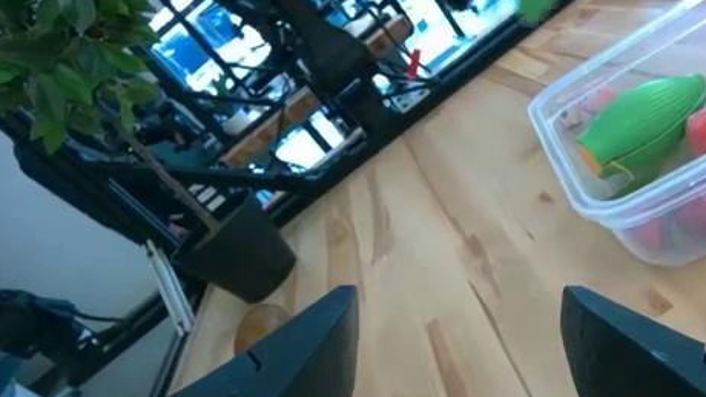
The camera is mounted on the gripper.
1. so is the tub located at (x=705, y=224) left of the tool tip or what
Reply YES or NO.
NO
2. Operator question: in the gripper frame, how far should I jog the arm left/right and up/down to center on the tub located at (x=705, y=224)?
right 12.1 cm, down 2.8 cm
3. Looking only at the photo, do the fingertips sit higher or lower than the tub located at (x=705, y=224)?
lower
